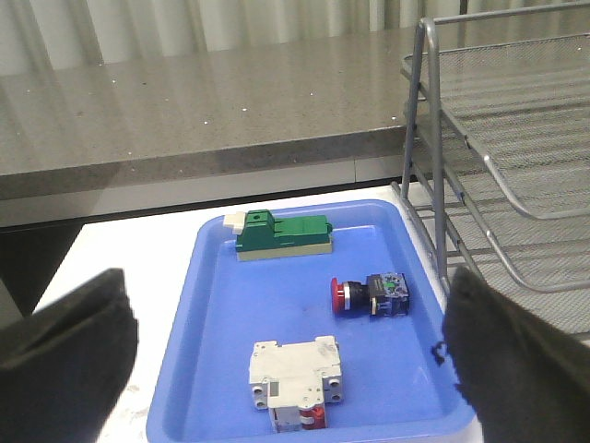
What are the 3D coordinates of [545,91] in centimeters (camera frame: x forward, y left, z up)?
(52.6, -28.6, 12.7)

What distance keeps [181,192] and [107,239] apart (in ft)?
0.39

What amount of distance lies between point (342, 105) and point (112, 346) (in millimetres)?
664

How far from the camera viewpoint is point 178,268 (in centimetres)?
56.7

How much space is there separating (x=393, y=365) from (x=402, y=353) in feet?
0.05

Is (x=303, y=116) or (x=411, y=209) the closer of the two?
(x=411, y=209)

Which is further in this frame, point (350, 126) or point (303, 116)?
point (303, 116)

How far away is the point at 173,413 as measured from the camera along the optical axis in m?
0.37

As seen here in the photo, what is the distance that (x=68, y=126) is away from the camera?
0.78 m

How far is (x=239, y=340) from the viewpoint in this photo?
0.45 meters

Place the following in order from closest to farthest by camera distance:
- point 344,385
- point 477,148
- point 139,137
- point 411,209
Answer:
point 477,148
point 344,385
point 411,209
point 139,137

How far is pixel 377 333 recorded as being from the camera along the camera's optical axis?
17.47 inches

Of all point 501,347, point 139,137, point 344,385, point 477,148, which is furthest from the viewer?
point 139,137

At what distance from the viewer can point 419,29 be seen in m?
0.43

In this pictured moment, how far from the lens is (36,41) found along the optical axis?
1134mm

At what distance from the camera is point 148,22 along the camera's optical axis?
1.10 m

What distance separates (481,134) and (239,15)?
32.17 inches

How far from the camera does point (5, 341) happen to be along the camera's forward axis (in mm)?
72

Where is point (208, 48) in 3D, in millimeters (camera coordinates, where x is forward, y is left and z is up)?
(1126, 214, 380)

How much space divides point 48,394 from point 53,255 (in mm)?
722

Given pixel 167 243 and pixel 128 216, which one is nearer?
pixel 167 243

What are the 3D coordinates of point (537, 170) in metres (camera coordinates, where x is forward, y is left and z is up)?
(0.382, -0.202, 0.027)

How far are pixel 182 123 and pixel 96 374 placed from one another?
68.3 centimetres
